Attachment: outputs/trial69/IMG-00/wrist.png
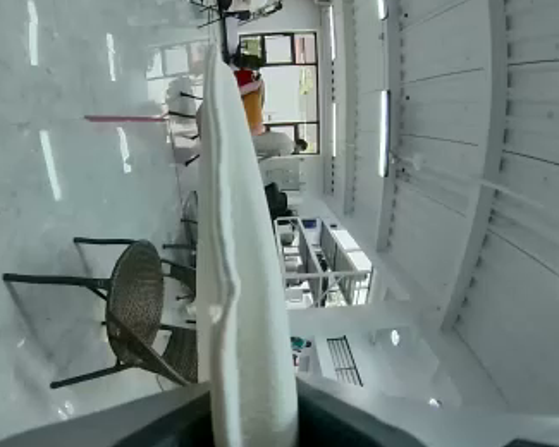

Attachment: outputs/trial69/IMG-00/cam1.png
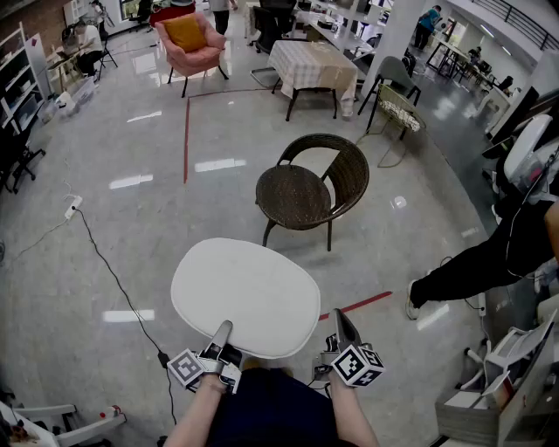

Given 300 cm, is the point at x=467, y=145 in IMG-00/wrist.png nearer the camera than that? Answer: Yep
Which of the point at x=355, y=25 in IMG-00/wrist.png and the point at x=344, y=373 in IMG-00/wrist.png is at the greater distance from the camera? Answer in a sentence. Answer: The point at x=344, y=373 in IMG-00/wrist.png is deeper.
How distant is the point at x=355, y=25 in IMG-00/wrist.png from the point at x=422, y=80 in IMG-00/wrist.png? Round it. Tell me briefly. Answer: ~245 cm
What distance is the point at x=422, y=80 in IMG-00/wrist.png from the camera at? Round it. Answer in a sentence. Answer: The point at x=422, y=80 in IMG-00/wrist.png sits about 271 cm away.
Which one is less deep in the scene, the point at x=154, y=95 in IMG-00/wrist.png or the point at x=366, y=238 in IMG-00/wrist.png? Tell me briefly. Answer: Looks like the point at x=154, y=95 in IMG-00/wrist.png.
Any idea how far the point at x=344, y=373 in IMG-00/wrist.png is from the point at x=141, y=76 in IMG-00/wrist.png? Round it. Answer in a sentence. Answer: They're about 848 cm apart.
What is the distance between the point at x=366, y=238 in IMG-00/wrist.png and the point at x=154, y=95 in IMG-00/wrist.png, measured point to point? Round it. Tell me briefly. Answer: Roughly 385 cm in a straight line.
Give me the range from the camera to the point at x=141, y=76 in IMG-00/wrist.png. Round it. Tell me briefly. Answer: Looks like 147 cm.
